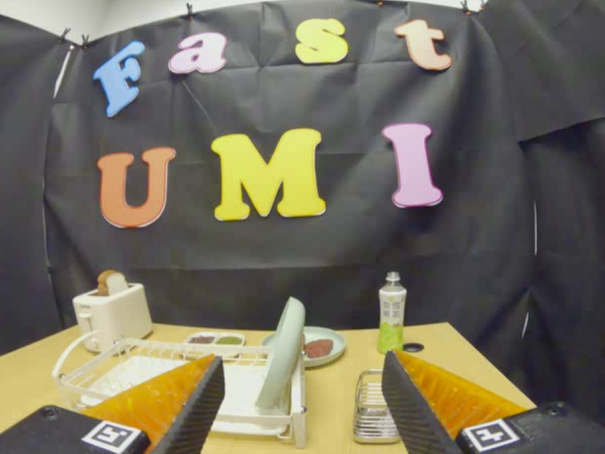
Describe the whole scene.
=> A light wooden table holds a white toaster with bread, a white wire rack with a pale green plate, a bottle and some food items. Behind it hangs a black backdrop with colorful letters. Two orange gripper fingers with black-and-white markers reach in from the bottom.
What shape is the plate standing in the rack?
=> It looks round, seen nearly edge-on.
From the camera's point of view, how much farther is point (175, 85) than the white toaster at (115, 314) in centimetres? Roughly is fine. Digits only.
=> 34
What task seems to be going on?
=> Handling dishes at a rack
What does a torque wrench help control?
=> How tightly a bolt is turned
